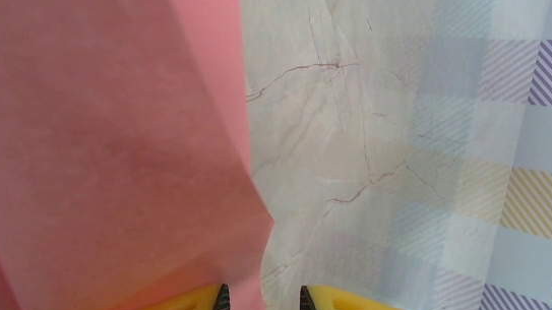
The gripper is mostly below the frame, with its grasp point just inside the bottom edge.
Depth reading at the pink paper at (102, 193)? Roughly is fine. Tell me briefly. Approximately 7 centimetres.
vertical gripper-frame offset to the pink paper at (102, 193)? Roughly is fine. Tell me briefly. You need 4 centimetres up.
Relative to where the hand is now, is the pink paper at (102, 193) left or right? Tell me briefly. Confirmed: left.
